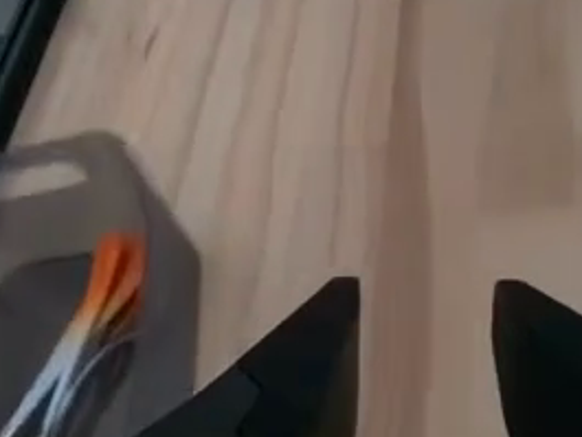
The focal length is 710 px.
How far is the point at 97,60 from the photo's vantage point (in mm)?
478

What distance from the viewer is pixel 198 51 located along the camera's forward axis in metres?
0.45

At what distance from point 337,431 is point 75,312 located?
0.31 m

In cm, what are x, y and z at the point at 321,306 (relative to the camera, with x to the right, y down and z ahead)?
(0.4, 1.2, 9.4)

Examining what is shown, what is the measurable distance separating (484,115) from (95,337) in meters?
0.22

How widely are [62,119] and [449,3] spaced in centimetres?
24.8

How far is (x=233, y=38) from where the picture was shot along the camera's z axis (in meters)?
0.44

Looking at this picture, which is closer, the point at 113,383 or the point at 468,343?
the point at 468,343

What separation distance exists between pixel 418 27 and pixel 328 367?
34.9cm

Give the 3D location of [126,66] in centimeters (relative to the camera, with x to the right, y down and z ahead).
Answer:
(-10.3, -9.7, 46.4)

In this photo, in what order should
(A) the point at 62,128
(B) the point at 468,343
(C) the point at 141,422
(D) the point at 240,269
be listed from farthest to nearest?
(A) the point at 62,128 > (D) the point at 240,269 > (C) the point at 141,422 > (B) the point at 468,343

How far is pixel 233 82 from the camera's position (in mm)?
424

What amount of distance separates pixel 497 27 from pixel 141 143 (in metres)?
0.21

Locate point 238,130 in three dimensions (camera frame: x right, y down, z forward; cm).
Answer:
(-2.8, -5.0, 40.4)

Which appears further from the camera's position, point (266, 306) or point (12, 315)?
point (12, 315)

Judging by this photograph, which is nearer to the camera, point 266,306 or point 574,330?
point 574,330

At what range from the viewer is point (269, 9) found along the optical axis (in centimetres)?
44.4

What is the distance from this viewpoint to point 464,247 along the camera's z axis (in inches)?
12.62

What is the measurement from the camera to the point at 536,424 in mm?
84

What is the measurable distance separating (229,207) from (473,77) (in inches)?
5.71

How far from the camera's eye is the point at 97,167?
1.105ft

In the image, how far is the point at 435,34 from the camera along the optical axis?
0.39m

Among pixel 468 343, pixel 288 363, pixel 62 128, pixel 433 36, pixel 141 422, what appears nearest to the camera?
pixel 288 363
